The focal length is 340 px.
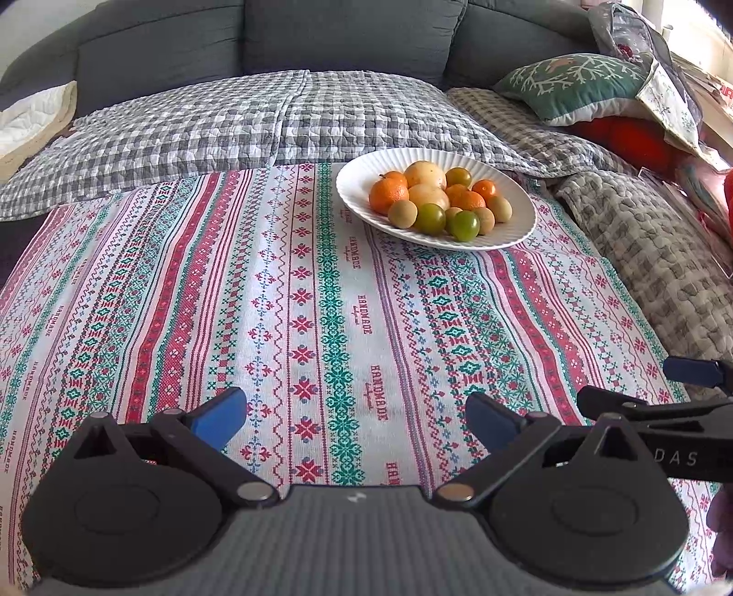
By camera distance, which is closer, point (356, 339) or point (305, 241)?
point (356, 339)

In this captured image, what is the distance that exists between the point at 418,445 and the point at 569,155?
479 mm

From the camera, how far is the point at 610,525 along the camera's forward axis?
0.130 feet

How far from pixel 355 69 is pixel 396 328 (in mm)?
790

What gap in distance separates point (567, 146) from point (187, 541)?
0.60m

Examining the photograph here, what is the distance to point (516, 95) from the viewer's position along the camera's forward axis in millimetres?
582

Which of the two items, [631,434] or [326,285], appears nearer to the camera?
[631,434]

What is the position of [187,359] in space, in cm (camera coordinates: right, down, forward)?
(-12.2, 3.3, 22.5)

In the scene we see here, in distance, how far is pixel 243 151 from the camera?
40.2cm

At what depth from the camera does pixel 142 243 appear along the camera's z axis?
317 mm

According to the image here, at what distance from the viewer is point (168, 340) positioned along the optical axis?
23.7cm

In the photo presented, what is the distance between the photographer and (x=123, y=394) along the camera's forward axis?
20.4 centimetres

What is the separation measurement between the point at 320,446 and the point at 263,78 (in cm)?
82.5

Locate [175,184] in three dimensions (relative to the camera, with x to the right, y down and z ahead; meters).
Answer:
(-0.245, -0.175, 0.393)

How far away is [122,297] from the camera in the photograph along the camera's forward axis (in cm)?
26.6

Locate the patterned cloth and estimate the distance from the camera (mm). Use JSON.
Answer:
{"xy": [321, 297], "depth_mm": 278}

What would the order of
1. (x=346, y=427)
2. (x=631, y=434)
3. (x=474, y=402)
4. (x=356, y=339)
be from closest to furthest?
1. (x=631, y=434)
2. (x=474, y=402)
3. (x=346, y=427)
4. (x=356, y=339)

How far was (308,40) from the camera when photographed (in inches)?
26.34
